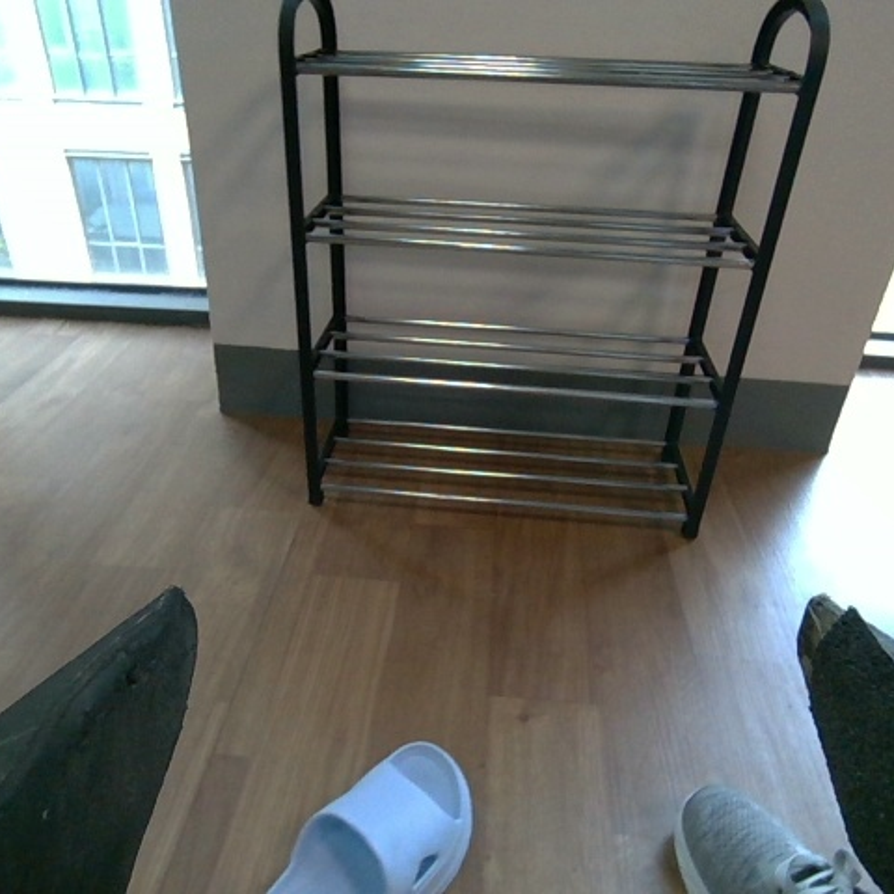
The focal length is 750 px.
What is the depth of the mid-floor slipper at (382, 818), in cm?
55.4
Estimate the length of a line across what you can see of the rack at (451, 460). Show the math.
Real size ≈ 48.8 cm
Edges: (293, 269), (770, 269)
Size in pixels = 770 − 293 = 477 px
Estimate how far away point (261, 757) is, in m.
0.670
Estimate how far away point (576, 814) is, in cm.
62.7
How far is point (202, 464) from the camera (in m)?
1.065
